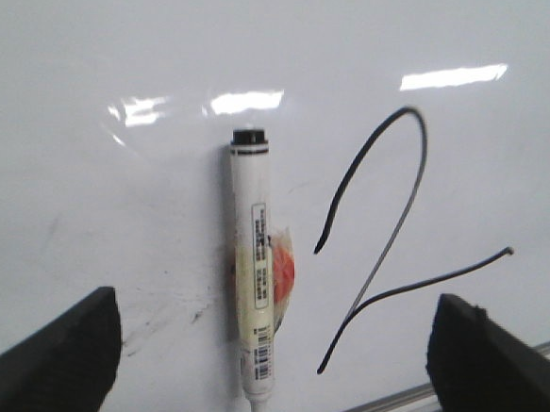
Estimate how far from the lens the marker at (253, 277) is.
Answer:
18.9 centimeters
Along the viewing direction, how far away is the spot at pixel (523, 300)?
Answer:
28.7 centimeters
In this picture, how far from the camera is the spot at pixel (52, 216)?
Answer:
17.4 centimeters
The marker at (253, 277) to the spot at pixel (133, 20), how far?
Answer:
10.5 centimeters
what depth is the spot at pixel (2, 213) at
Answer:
16.7 centimeters
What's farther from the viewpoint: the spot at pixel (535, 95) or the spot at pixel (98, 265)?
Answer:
the spot at pixel (535, 95)
